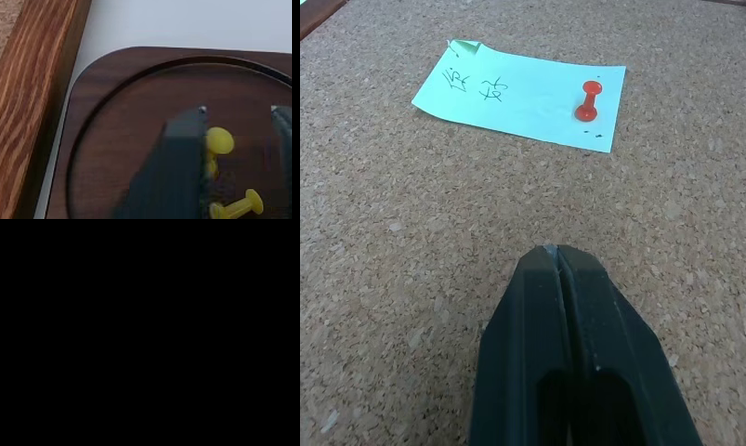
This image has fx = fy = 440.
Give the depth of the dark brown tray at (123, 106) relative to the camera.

5.5 inches

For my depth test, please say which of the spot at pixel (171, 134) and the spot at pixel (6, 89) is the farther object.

the spot at pixel (6, 89)

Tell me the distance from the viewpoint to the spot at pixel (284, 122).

3.4 inches

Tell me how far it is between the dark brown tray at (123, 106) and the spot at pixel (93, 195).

1.2 inches

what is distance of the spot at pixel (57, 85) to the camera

5.6 inches

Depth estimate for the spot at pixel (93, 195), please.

4.8 inches

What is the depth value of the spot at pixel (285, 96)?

5.5 inches

